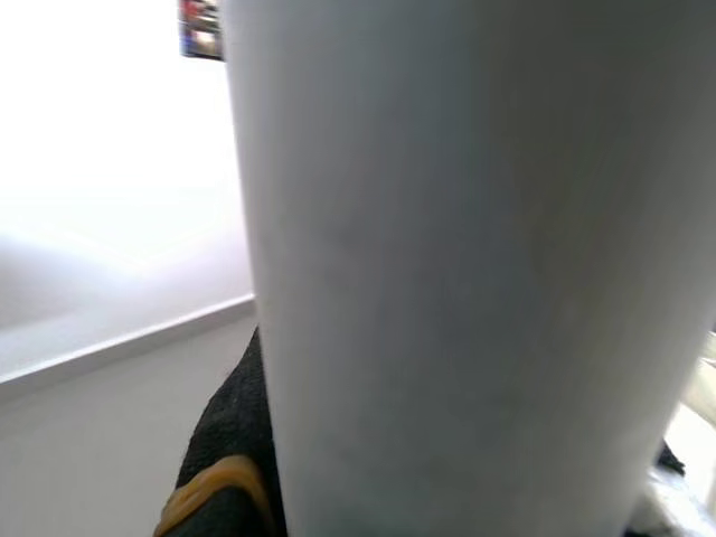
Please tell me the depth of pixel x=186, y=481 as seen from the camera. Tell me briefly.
It's roughly 6.5 cm from the lens.
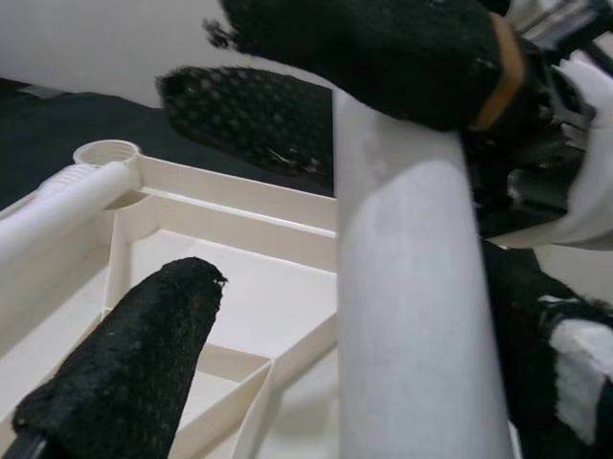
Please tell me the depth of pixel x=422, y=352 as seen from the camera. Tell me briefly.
It's roughly 6.9 cm from the lens.
